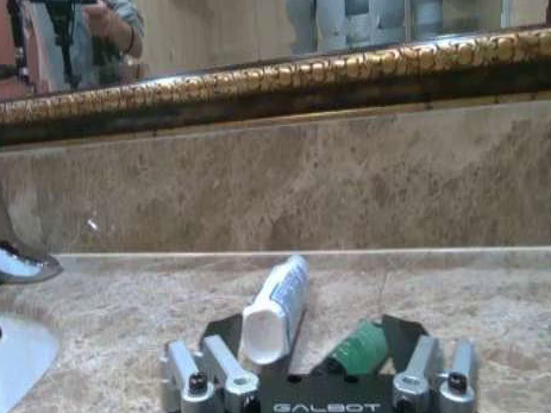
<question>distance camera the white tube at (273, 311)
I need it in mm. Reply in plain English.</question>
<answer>The distance between the lens and the white tube at (273, 311) is 273 millimetres.</answer>
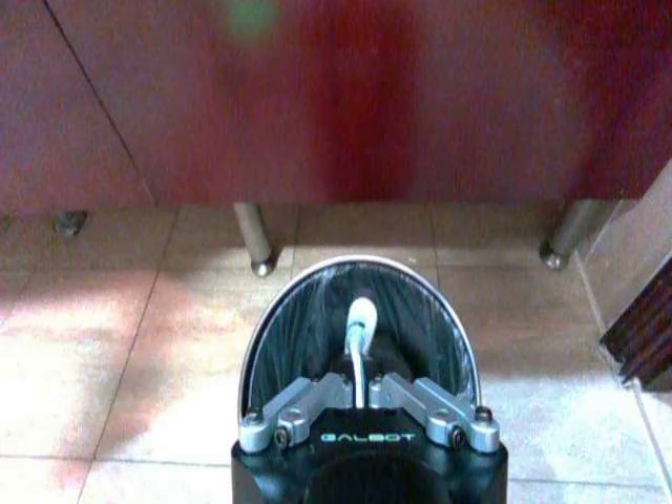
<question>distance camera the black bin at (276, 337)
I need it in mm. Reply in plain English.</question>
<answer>The distance between the lens and the black bin at (276, 337) is 385 millimetres.</answer>
